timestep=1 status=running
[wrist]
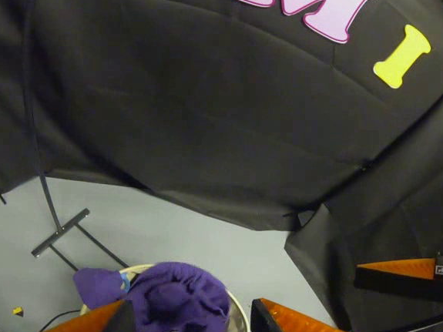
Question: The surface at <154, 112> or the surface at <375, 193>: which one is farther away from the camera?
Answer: The surface at <375, 193>

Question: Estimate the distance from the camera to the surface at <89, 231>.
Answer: 0.74 metres

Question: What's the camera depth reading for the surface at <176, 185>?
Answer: 0.88 metres

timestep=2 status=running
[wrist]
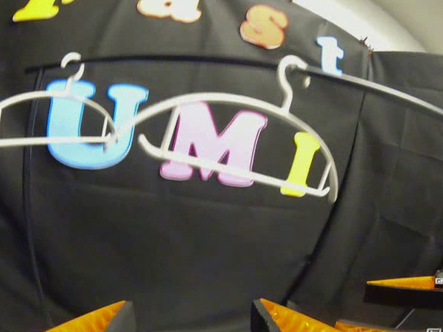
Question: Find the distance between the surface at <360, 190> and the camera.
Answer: 1.00 metres

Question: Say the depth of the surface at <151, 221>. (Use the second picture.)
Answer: 0.77 metres

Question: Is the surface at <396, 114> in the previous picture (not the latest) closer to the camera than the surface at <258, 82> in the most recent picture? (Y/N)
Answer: Y

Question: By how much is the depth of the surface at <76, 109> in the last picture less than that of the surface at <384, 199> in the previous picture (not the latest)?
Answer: 0.15 metres

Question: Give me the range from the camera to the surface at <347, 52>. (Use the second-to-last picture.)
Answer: 0.54 metres

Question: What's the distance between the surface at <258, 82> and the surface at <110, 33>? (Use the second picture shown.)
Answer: 0.54 metres

